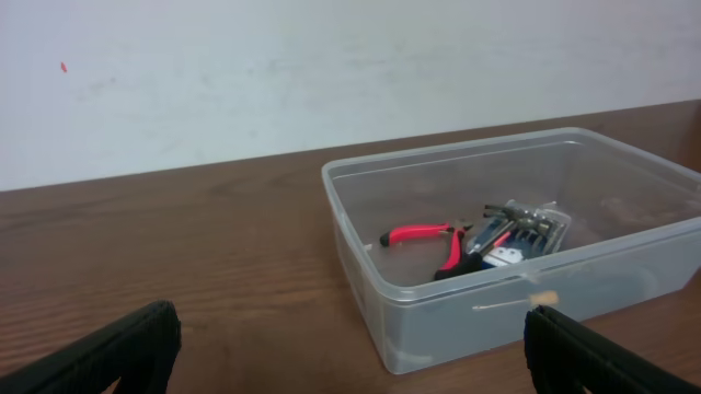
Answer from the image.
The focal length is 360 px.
Checking: how far is the surface at (66, 367) from my camera right now?
a) 103 millimeters
b) 175 millimeters
c) 298 millimeters
d) 61 millimeters
-> d)
How far do you reckon the surface at (191, 57) is from the surface at (484, 354)?
a) 295 millimeters
b) 511 millimeters
c) 886 millimeters
-> b)
Would you say the surface at (527, 331) is behind the surface at (89, 167), depth-wise, from the camera's view?
a) Yes
b) No
-> b)
Which has the larger distance to the camera, the surface at (153, 132) or the surface at (484, 354)?
a) the surface at (153, 132)
b) the surface at (484, 354)
-> a)
For the surface at (59, 338) and the surface at (191, 57), whose distance to the camera is larger?
a) the surface at (59, 338)
b) the surface at (191, 57)
-> b)
Please estimate how far the surface at (89, 167) lies from the surface at (66, 367).
a) 76 millimeters
b) 598 millimeters
c) 152 millimeters
d) 301 millimeters
-> b)
